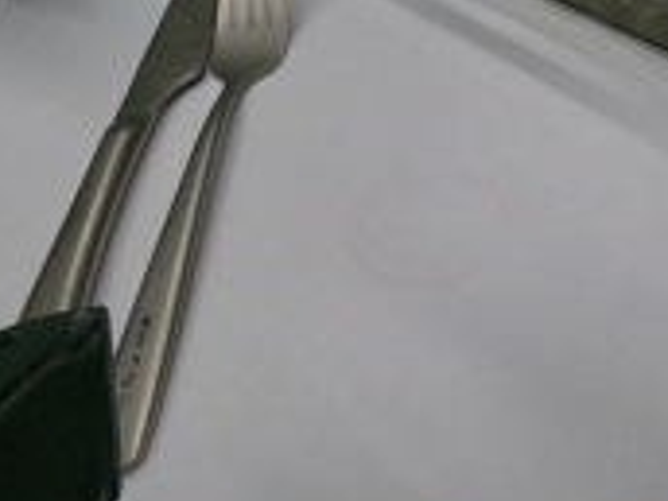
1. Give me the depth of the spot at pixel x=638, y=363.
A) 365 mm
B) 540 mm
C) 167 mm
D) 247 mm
C)
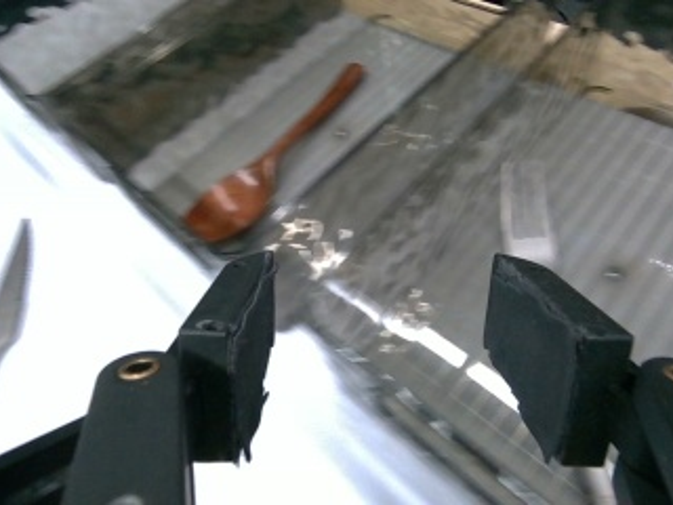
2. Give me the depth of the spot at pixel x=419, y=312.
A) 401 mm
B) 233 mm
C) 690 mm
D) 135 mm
B)
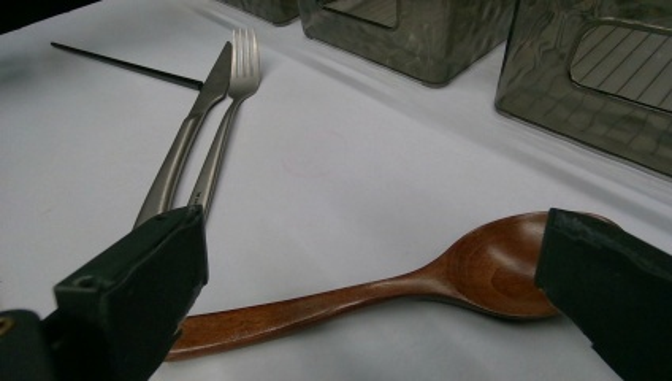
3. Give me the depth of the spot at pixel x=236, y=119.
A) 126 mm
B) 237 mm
B)
